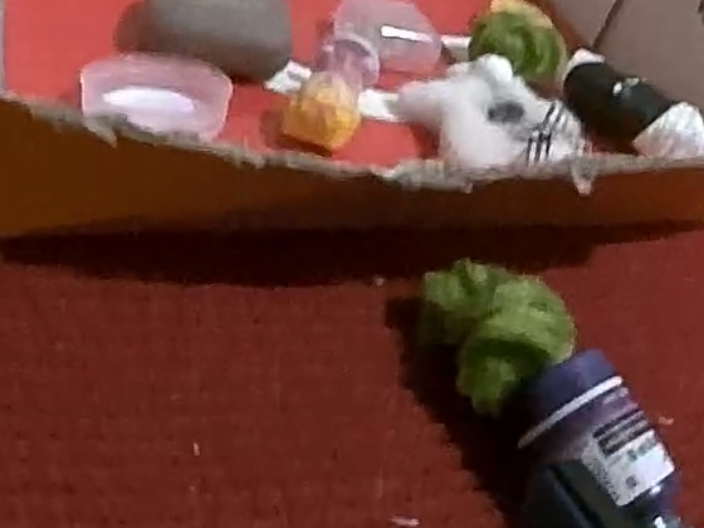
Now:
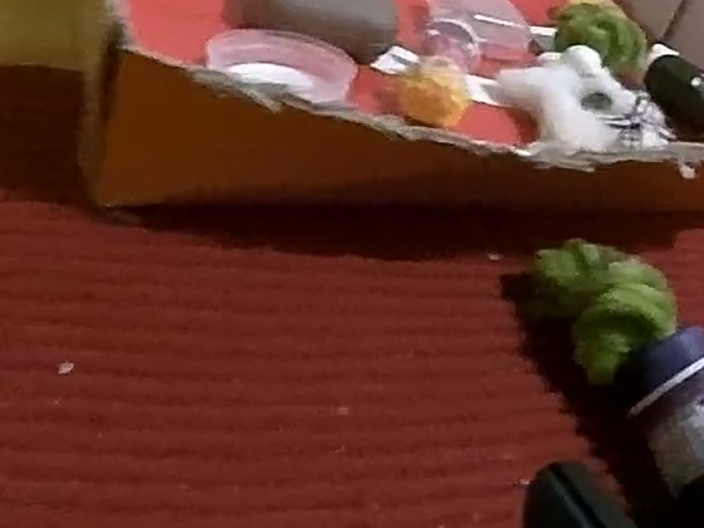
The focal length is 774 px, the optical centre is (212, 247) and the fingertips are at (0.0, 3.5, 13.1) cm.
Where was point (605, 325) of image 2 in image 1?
[489, 352]
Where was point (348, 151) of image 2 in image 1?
[201, 180]
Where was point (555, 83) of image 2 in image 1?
[460, 96]
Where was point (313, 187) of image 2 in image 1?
[174, 216]
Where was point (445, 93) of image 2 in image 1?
[330, 112]
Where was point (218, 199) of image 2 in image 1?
[80, 230]
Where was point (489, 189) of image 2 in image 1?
[366, 212]
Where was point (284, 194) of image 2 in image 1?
[148, 223]
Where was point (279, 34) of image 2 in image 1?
[163, 58]
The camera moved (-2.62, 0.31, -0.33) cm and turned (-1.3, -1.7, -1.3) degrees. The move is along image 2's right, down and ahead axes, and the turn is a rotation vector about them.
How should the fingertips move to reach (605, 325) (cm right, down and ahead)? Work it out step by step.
In image 1: (489, 352)
Lens distortion: too large to triangulate
Depth by eye ≈ 16.3 cm
Right of the camera ≈ 9.1 cm
Down from the camera ≈ 1.8 cm
From the fingertips = (right, down, depth) - fingertips = (9.1, 1.8, 16.3) - (0.0, 3.5, 13.1) = (9.1, -1.7, 3.2) cm
Between the fingers? no
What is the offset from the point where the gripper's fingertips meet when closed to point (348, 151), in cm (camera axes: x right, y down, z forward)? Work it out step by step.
In image 1: (201, 180)
Lens distortion: small
Corrected for the turn = (201, 180) rotated by (1.3, 1.7, 1.3) degrees = (226, 162)
Shift in x = 226 - 348 = -122 px
Pixels from centre = 226 - 212 = 14 px
Depth = (focal length · move right - pixels from centre · move ahead) / shift = (774 · (-2.62) - 14 · (-0.33)) / (-122) = (-2027.88 - (-4.62)) / (-122) = -2023.26 / (-122) = 16.6 cm
Right of the camera = (x - centre x) · depth / focal length = (348 - 212) · 16.6 / 774 = 2.9 cm
Down from the camera = (y - centre y) · depth / focal length = (151 - 247) · 16.6 / 774 = -2.1 cm
From the fingertips = (right, down, depth) - fingertips = (2.9, -2.1, 16.6) - (0.0, 3.5, 13.1) = (2.9, -5.6, 3.5) cm
Between the fingers? no
